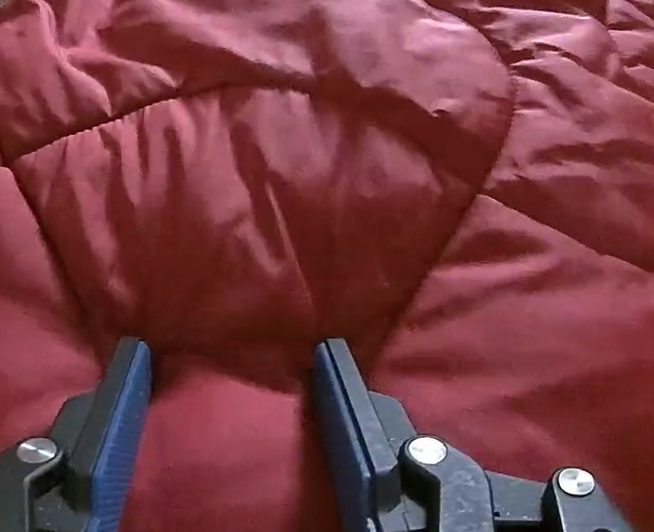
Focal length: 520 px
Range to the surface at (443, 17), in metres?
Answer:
About 0.167 metres
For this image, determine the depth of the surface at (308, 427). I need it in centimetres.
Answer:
About 10.6 centimetres
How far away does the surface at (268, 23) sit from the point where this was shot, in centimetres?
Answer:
About 14.5 centimetres
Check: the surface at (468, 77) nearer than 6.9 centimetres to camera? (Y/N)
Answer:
N
